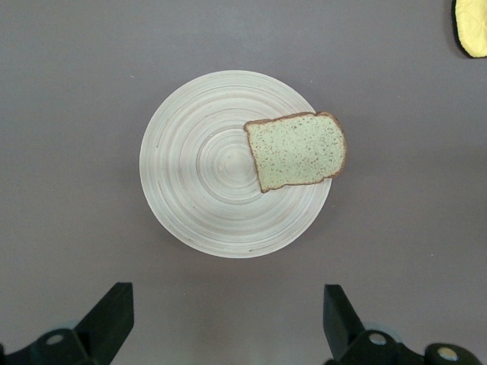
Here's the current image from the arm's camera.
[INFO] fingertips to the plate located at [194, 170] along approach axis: 36.5 cm
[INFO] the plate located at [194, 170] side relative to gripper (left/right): left
